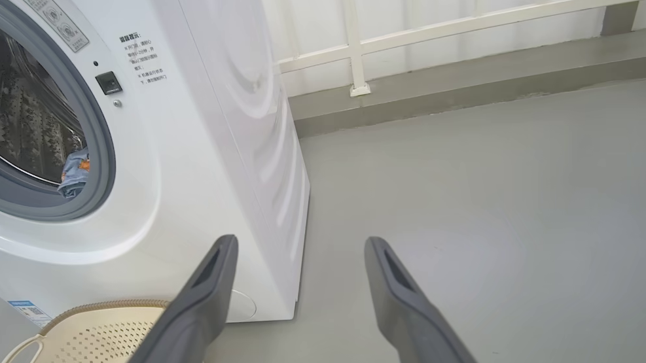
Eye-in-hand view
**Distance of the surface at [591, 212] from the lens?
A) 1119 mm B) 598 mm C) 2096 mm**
B

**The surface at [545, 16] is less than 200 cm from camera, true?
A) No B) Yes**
B

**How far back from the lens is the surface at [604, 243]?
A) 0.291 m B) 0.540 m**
B

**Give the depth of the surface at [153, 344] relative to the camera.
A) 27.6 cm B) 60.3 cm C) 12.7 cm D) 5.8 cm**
D

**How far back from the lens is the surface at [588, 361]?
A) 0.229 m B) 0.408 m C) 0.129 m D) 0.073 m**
B

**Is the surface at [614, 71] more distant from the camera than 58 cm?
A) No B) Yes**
B

